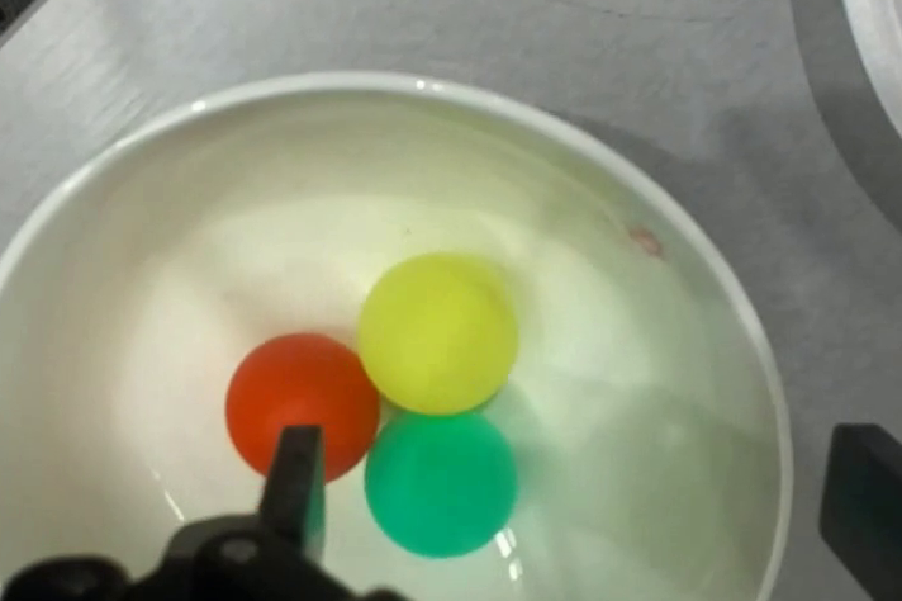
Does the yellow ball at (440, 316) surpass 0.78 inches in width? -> Yes.
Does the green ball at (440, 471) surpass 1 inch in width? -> Yes.
